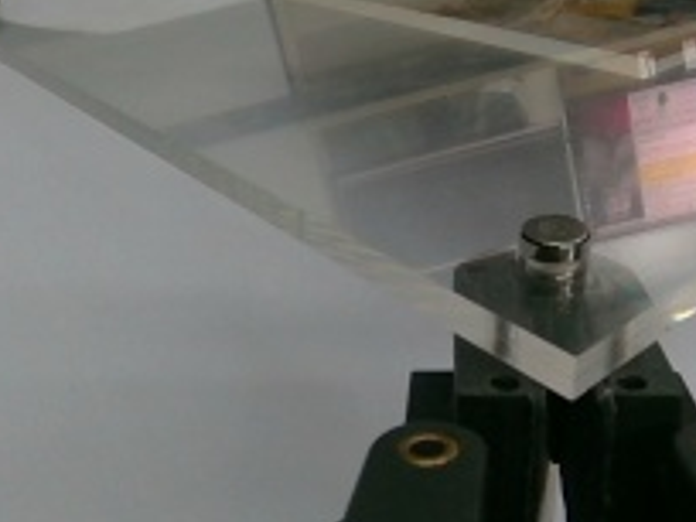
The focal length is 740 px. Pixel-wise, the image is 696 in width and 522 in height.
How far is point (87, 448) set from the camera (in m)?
0.148

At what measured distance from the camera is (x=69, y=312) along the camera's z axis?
0.563ft

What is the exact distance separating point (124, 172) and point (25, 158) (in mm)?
25

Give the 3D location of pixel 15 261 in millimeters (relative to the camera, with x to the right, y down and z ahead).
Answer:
(-74, 0, 181)

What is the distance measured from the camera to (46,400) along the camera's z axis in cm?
15.5

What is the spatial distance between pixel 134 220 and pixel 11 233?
0.088ft

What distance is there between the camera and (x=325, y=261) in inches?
7.53

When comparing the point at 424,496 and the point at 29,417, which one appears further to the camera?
the point at 29,417

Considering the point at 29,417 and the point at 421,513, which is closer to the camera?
the point at 421,513

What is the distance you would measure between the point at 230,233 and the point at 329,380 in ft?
0.167

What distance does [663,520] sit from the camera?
72 mm

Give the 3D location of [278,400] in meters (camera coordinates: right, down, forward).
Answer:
(-0.014, 0.030, 0.160)

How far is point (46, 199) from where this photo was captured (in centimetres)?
19.7

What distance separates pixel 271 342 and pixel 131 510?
0.046 m

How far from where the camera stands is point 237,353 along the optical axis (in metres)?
0.168

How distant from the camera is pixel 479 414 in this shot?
0.256ft

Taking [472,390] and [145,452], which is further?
[145,452]
